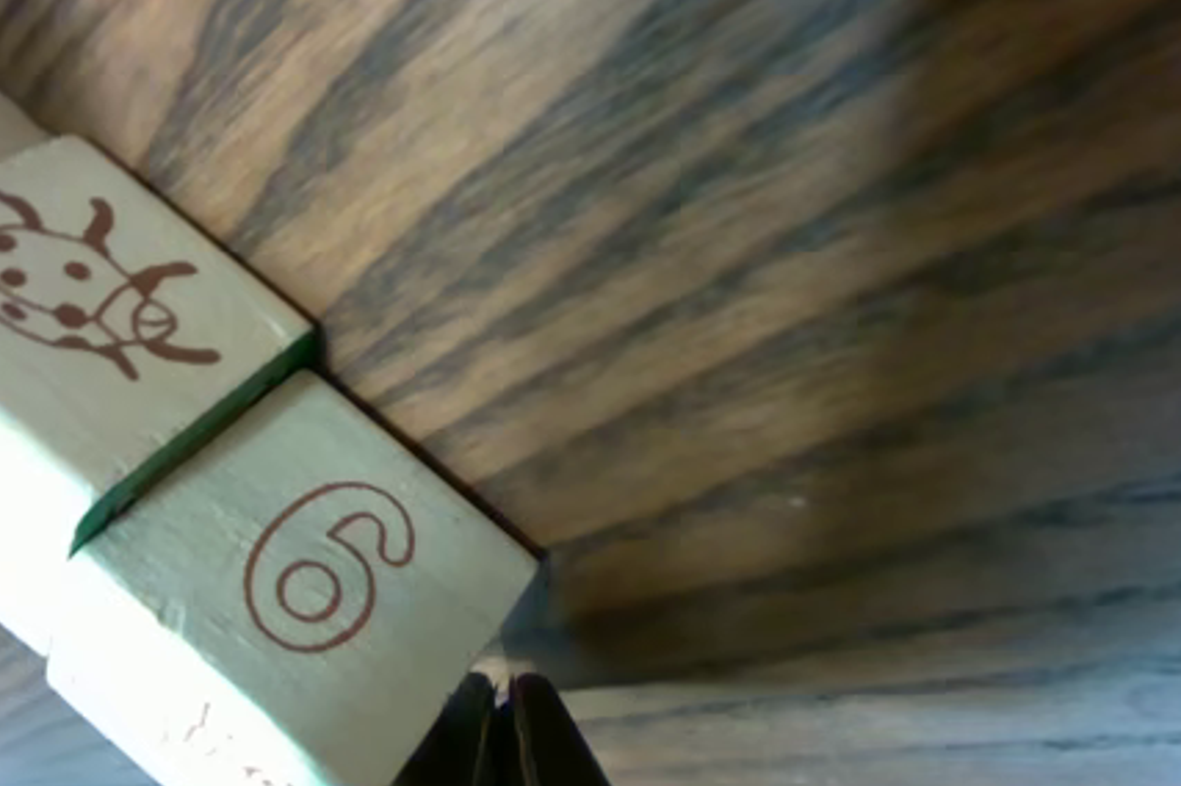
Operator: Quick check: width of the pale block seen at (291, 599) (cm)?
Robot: 3.1 cm
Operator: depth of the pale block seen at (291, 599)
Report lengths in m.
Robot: 0.077 m
